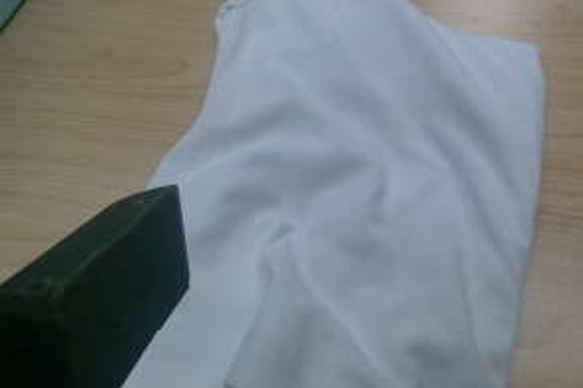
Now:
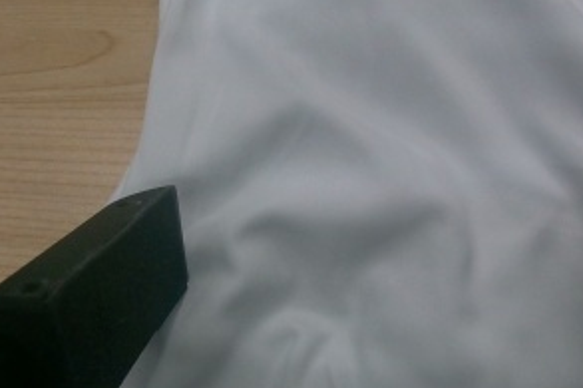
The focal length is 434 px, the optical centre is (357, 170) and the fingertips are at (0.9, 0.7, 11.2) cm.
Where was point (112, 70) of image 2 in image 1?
[183, 80]
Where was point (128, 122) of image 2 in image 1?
[191, 110]
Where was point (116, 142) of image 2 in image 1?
[182, 120]
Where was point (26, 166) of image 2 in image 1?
[126, 129]
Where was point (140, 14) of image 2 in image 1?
[205, 50]
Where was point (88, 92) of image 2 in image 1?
[167, 92]
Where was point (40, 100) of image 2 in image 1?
[138, 94]
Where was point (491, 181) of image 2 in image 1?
[400, 152]
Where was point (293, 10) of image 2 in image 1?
[297, 51]
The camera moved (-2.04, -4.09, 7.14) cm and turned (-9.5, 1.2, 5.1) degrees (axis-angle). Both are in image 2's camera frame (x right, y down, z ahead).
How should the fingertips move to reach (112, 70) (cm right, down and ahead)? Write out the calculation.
Same point in image 1: (183, 80)
Lens distortion: small
Without the rotation = (183, 80) rotated by (9.5, -1.2, -5.1) degrees = (153, 18)
Disparity in y = 18 - 70 = -52 px
Pixels from centre = 18 - 170 = -152 px
Depth = (focal length × move down - pixels from centre × move ahead) / disparity = (434 × (-4.09) - (-152) × 7.14) / (-52) = (-1775.06 - (-1085.28)) / (-52) = -689.78 / (-52) = 13.3 cm
Right of the camera = (x - centre x) × depth / focal length = (112 - 357) × 13.3 / 434 = -7.5 cm
Down from the camera = (y - centre y) × depth / focal length = (70 - 170) × 13.3 / 434 = -3.1 cm
Offset = (right, down, depth) - fingertips = (-7.5, -3.1, 13.3) - (0.9, 0.7, 11.2) = (-8.4, -3.8, 2.1) cm
If I closed now, would that point be between the fingertips? no
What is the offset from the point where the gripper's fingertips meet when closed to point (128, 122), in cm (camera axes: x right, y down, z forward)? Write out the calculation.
Same point in image 1: (191, 110)
Lens distortion: small
Without the rotation = (191, 110) rotated by (9.5, -1.2, -5.1) degrees = (166, 50)
Disparity in y = 50 - 122 = -72 px
Pixels from centre = 50 - 170 = -120 px
Depth = (focal length × move down - pixels from centre × move ahead) / disparity = (434 × (-4.09) - (-120) × 7.14) / (-72) = (-1775.06 - (-856.8)) / (-72) = -918.26 / (-72) = 12.8 cm
Right of the camera = (x - centre x) × depth / focal length = (128 - 357) × 12.8 / 434 = -6.8 cm
Down from the camera = (y - centre y) × depth / focal length = (122 - 170) × 12.8 / 434 = -1.4 cm
Offset = (right, down, depth) - fingertips = (-6.8, -1.4, 12.8) - (0.9, 0.7, 11.2) = (-7.7, -2.1, 1.6) cm
If I closed now, would that point be between the fingertips? no
